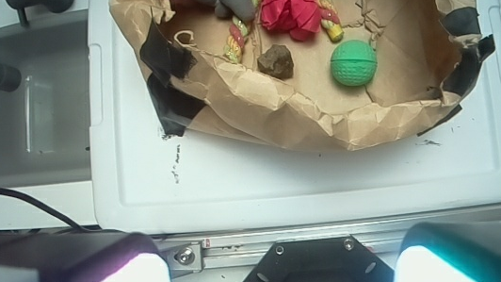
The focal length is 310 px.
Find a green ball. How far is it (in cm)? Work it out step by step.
Position in the image: (353, 63)
Opposite edges: (330, 62), (377, 62)
Size in the image = 377 - 330 = 47 px
True size ≈ 3.9 cm
Distance from the camera = focal length × true size / size in the image = 310 × 3.9 / 47 = 25.7 cm
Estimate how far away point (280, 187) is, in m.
0.28
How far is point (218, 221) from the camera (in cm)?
27.5
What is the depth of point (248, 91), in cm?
18.1
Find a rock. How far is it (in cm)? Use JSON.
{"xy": [277, 60], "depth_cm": 26.5}
